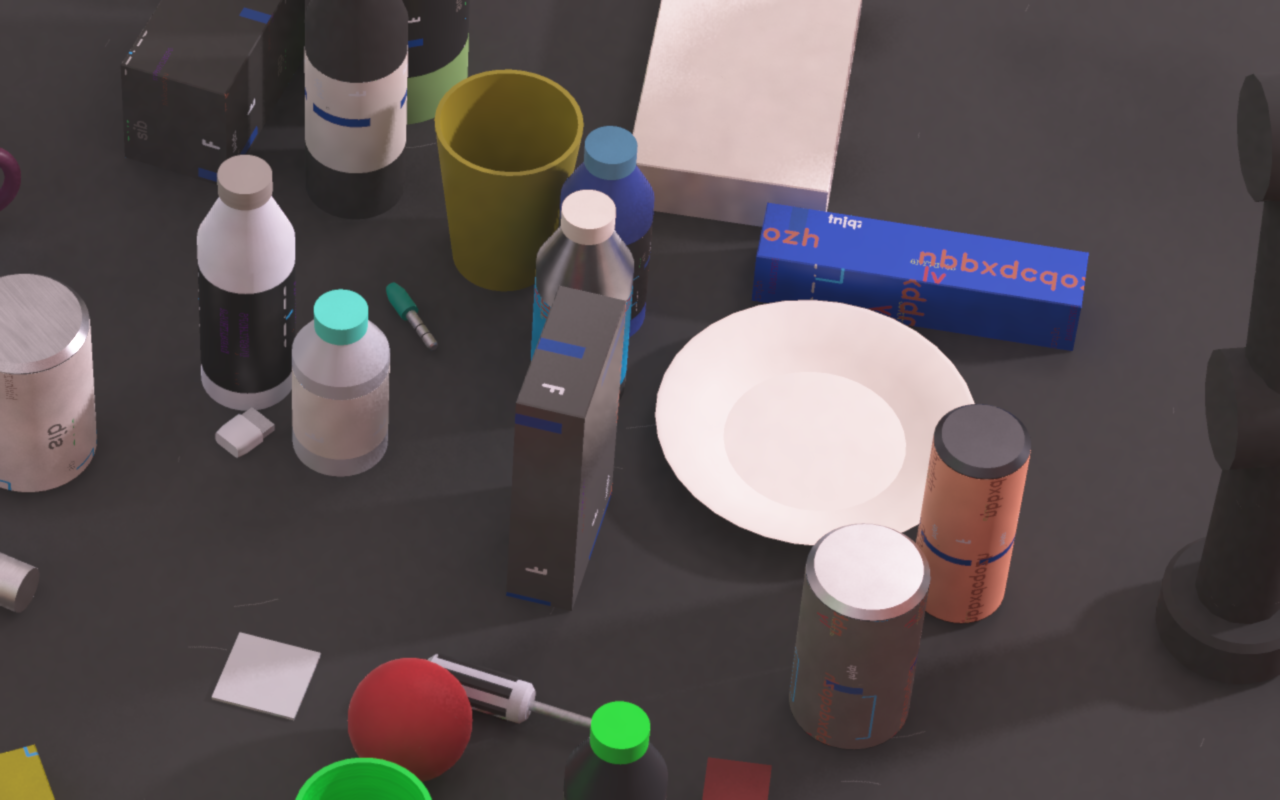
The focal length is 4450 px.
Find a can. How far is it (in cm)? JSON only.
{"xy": [972, 509], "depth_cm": 240.6}
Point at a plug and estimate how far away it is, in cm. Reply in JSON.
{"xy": [409, 313], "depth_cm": 260.6}
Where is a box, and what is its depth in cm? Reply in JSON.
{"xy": [564, 447], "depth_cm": 237.5}
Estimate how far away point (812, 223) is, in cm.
262.8
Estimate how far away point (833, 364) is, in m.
2.600
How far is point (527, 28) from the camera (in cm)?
277.9
